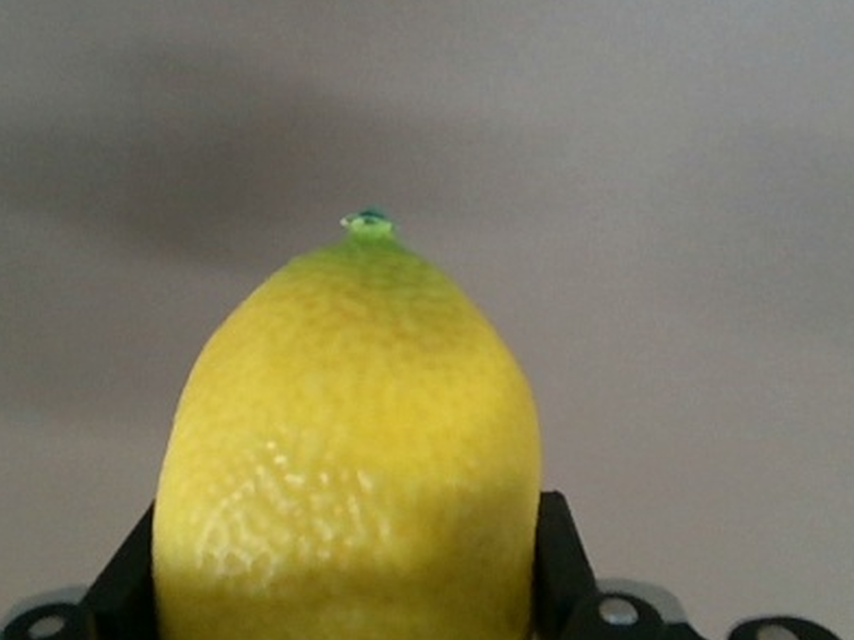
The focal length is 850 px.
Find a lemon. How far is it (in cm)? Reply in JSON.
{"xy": [349, 486], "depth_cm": 11.2}
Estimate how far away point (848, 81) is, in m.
0.29
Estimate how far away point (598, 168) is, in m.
0.31
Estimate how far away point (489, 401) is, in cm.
12.6
